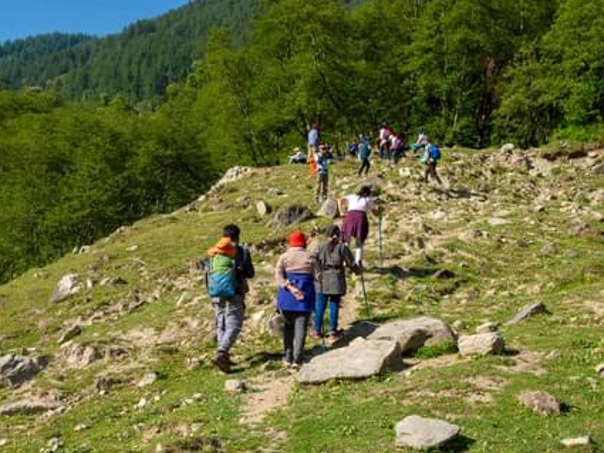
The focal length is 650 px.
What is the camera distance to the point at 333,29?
49.7 meters

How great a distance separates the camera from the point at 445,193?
2805 cm

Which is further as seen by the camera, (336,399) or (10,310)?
(10,310)

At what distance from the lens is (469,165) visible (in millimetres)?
33709

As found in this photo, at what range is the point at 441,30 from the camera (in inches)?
2091

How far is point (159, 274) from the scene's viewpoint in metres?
22.5

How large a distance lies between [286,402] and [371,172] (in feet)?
71.0

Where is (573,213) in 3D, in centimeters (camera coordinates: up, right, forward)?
(52, 1074, 2514)

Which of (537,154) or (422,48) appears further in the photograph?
(422,48)

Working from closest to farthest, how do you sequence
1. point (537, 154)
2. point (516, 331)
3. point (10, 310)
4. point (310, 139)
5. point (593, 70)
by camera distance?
point (516, 331) < point (10, 310) < point (310, 139) < point (537, 154) < point (593, 70)

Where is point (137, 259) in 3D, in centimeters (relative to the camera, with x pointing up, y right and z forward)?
(-123, -606, 2489)

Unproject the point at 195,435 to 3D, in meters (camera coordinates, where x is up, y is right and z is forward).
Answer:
(-3.10, -1.57, 9.74)

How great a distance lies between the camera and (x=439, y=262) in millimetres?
19209

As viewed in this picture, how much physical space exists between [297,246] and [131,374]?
4839mm

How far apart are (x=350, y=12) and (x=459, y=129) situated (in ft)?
45.9

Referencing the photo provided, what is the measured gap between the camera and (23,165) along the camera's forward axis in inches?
2395

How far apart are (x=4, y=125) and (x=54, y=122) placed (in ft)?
45.1

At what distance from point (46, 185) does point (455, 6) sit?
120 feet

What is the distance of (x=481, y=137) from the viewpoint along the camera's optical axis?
197ft

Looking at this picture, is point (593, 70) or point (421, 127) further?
point (421, 127)

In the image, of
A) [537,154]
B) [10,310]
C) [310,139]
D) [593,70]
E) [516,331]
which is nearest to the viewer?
[516,331]

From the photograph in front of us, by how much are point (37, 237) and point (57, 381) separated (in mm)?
41161

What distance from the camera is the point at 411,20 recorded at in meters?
57.8
